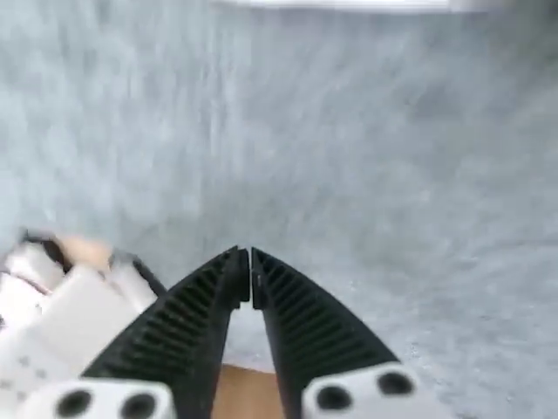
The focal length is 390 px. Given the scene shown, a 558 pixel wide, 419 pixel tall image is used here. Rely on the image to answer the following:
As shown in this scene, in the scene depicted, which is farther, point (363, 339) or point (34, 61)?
point (34, 61)

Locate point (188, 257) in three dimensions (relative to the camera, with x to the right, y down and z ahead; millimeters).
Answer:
(-49, 30, 226)

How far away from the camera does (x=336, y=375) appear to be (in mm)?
80

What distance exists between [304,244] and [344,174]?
0.046m

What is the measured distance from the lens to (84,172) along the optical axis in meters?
0.209

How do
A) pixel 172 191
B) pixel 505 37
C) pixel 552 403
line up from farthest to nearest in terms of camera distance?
pixel 552 403 > pixel 172 191 > pixel 505 37

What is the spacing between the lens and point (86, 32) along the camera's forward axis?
17.0 centimetres

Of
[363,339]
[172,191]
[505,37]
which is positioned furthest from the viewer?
[172,191]

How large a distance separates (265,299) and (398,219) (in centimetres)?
9.9

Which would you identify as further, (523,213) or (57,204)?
(57,204)

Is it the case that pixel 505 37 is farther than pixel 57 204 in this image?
No

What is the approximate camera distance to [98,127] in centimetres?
19.3

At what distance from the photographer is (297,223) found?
0.658 feet

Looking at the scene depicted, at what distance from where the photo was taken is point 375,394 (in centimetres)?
7.4

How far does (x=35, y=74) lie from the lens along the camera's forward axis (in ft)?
0.606

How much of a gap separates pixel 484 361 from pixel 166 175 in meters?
0.207

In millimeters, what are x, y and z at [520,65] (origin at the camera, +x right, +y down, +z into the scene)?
(92, -52, 148)

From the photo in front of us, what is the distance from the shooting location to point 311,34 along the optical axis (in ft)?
0.506

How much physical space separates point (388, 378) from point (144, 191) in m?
0.162

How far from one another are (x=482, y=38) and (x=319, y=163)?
78 millimetres

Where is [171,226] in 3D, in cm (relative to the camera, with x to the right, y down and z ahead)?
(-5.6, 1.2, 21.6)

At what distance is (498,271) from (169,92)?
17.7 centimetres

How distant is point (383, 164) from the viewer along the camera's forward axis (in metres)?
0.176
